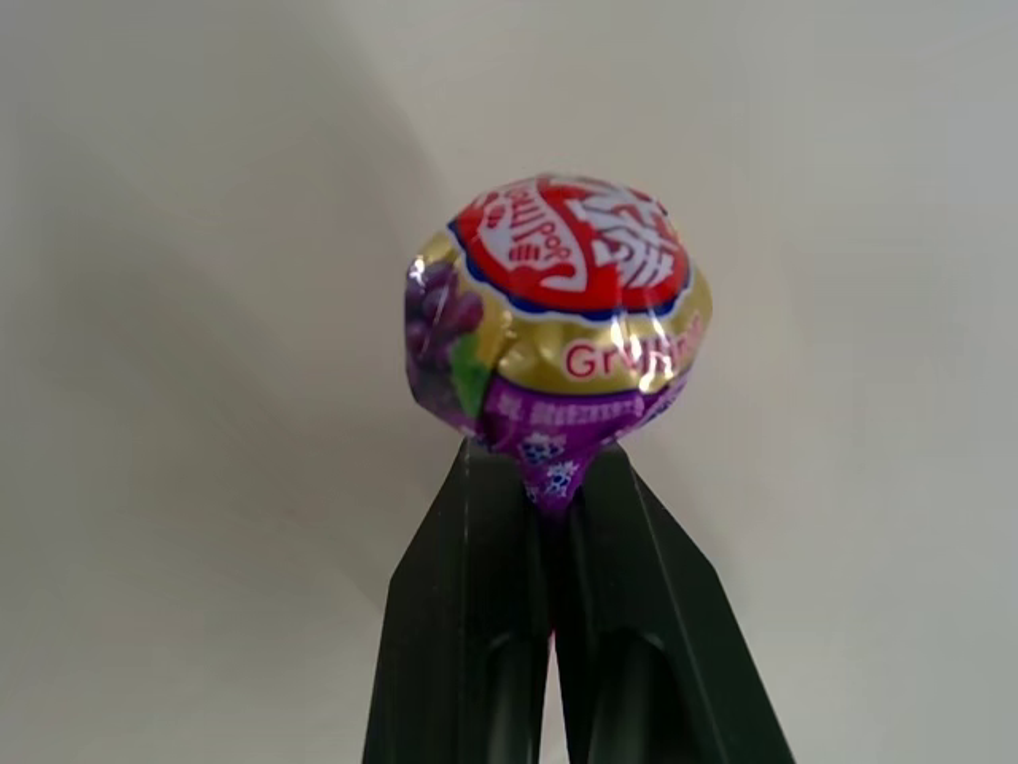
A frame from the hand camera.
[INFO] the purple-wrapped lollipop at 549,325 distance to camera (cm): 6.0
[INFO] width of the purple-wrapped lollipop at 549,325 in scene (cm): 3.3
